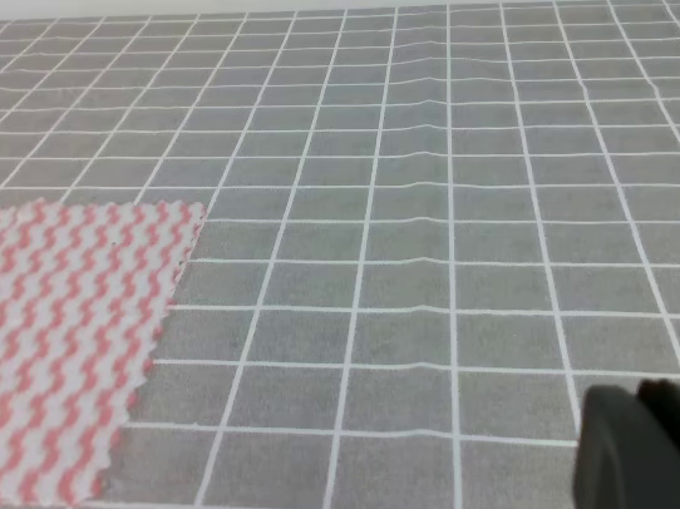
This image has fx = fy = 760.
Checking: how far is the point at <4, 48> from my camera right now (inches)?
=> 27.6 inches
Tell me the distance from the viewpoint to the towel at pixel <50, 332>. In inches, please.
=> 14.3 inches
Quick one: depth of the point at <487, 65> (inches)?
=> 23.9 inches
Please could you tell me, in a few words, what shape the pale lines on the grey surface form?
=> A grid of rectangles
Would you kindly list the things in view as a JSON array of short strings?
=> ["red and white patterned cloth", "grey surface with white grid lines", "black gripper part"]
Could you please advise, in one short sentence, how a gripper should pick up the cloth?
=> Pinch a small fold of the cloth near its edge and lift it gently.
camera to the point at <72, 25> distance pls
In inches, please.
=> 29.3 inches
